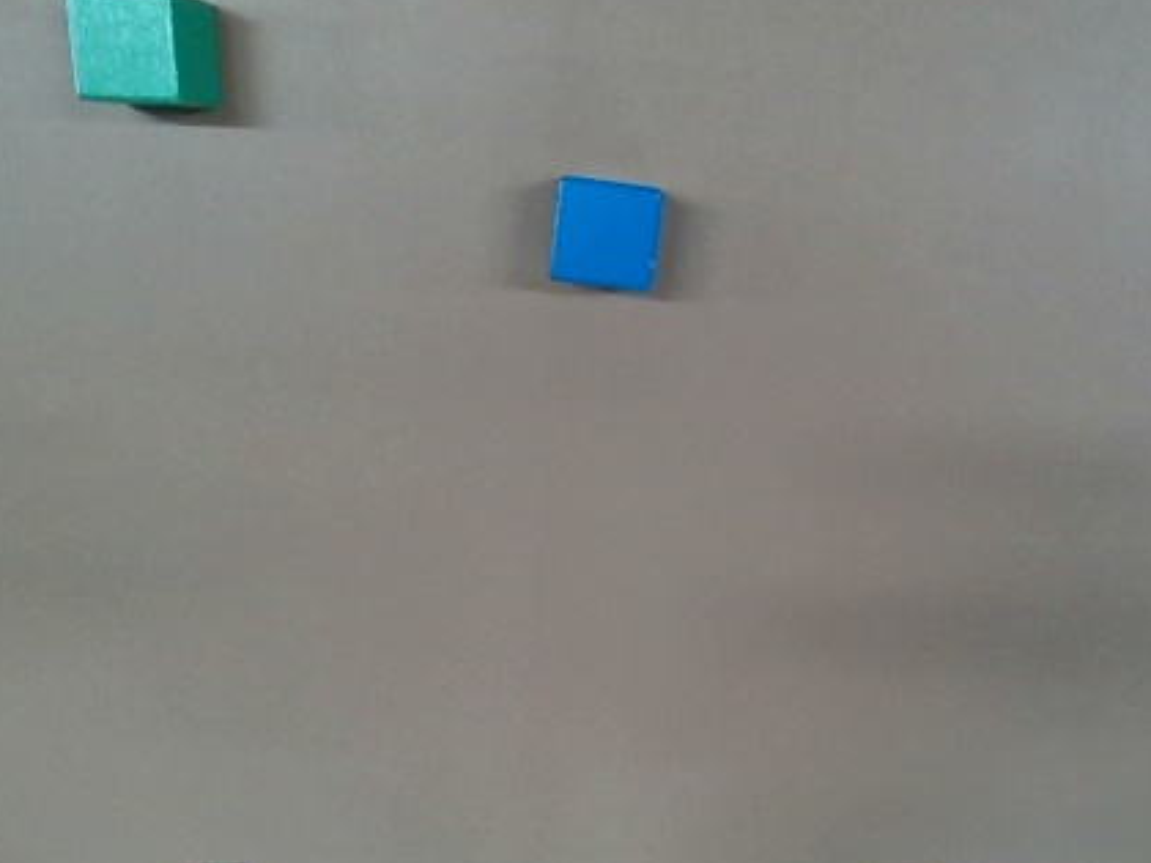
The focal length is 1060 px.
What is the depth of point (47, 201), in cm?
54.7
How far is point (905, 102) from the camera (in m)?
0.536
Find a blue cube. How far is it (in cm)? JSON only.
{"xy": [607, 231], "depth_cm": 51.0}
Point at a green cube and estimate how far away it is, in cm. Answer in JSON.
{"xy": [141, 45], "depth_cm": 47.9}
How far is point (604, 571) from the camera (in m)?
0.613
